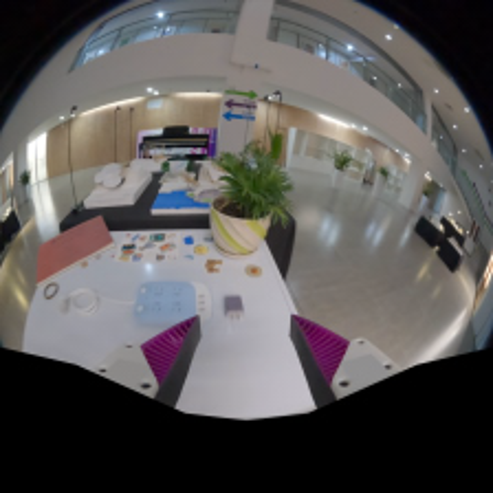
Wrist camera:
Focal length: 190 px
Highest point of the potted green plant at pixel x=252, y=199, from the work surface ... 30.3 cm
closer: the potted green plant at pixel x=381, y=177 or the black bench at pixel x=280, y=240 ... the black bench
